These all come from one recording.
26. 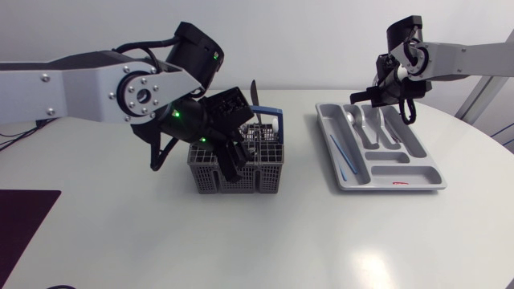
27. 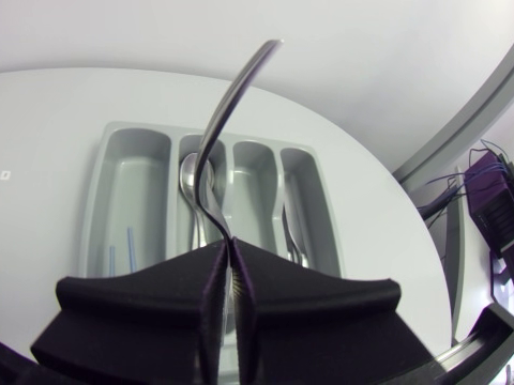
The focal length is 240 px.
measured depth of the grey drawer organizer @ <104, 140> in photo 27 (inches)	9.1
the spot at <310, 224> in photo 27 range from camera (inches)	13.0
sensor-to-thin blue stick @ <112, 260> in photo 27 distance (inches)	8.9
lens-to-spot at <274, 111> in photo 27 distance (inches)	18.0
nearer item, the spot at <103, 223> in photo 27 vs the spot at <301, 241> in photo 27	spot at <103, 223> in photo 27
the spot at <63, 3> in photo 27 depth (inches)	8.7
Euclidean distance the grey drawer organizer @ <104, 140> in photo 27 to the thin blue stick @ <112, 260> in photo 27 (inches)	5.3
